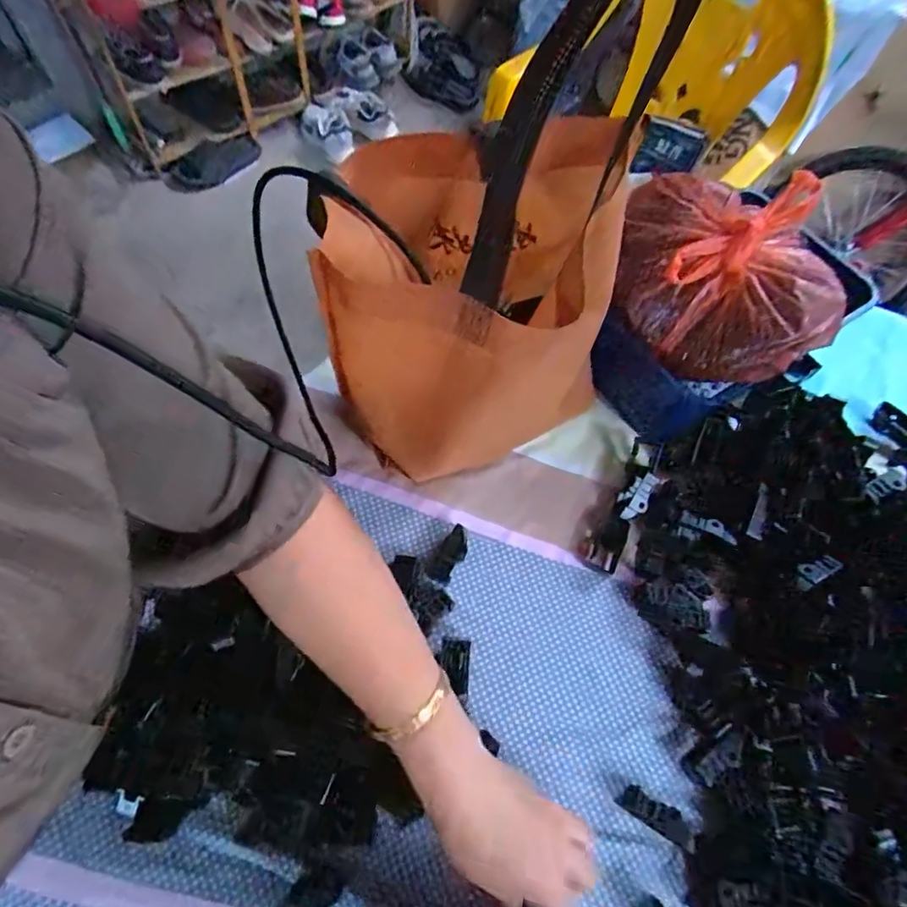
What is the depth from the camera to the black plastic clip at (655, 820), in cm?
38.6
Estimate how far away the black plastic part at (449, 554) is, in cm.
46.2
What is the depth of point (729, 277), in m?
0.403
